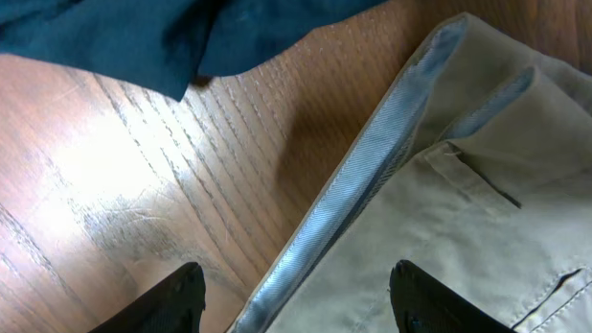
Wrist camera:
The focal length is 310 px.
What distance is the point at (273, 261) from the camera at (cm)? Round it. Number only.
16

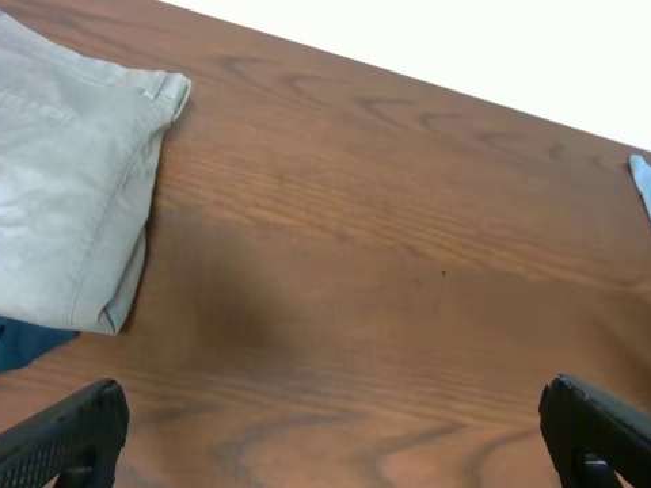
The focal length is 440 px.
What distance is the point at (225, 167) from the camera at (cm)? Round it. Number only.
48

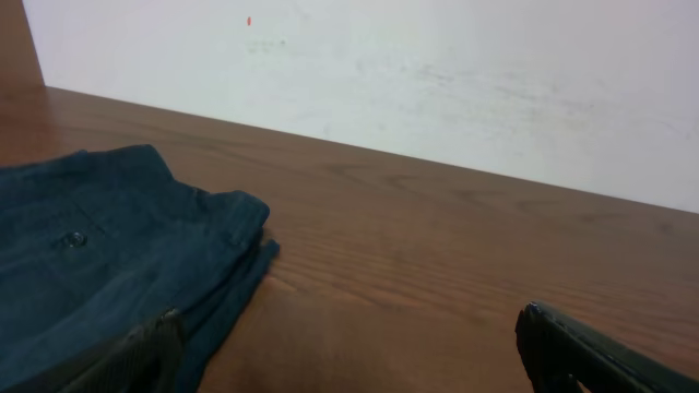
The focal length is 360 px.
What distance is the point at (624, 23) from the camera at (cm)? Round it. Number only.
50

